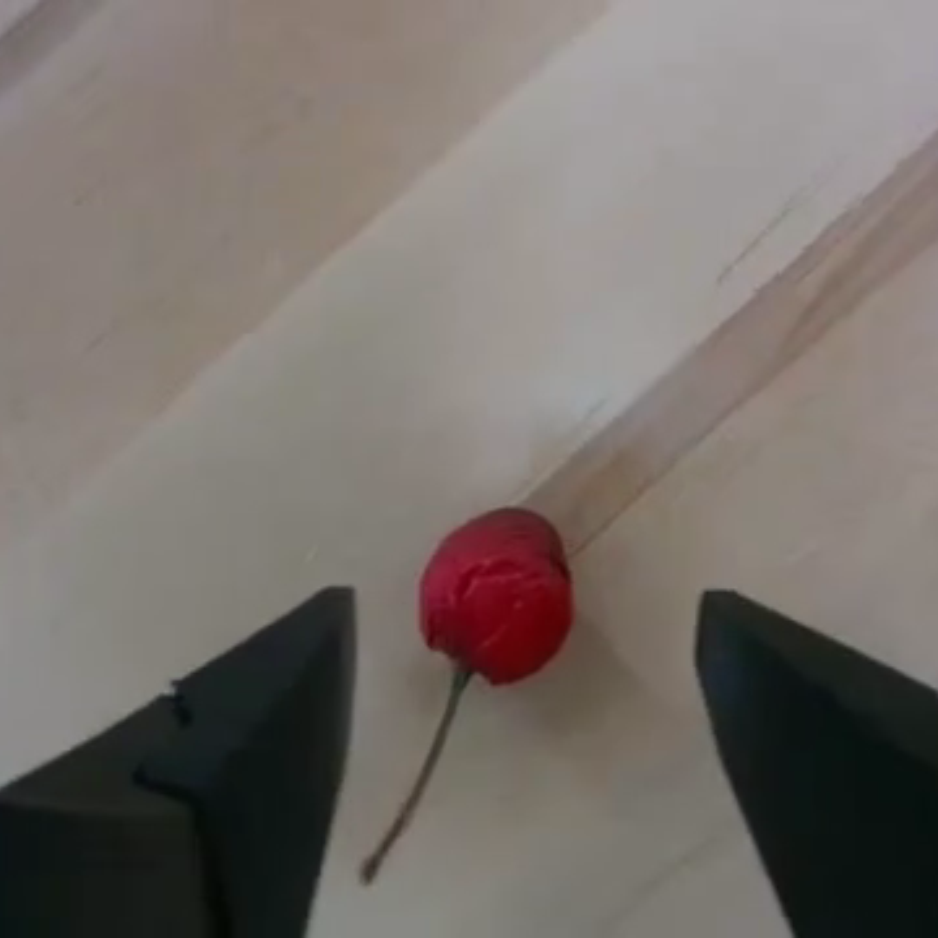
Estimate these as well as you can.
| end-effector offset to the small red cherry at pixel 496,597 (inches) | left: 0.2, then up: 0.2, then back: 0.0 |
